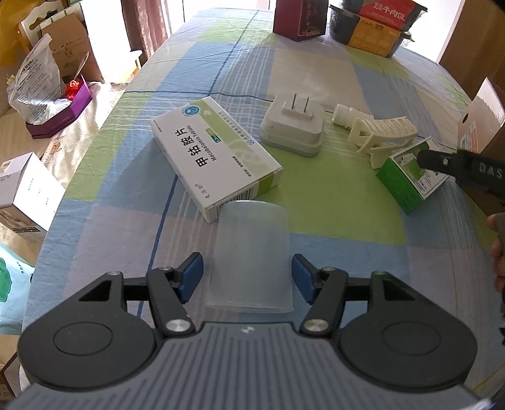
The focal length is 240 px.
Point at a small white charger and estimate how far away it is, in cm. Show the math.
Pixel: (292, 124)
Endpoints: (265, 113), (323, 131)
Apparent size = √((323 - 265)² + (131 - 113)²) = 61 px
Actual size ≈ 5.8 cm
Depth = focal length × actual size / apparent size = 240 × 5.8 / 61 = 22.8 cm
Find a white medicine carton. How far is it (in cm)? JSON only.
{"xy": [220, 164], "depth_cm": 18.3}
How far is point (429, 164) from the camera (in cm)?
16.8
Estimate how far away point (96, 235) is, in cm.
17.0
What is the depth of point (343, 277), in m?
0.092
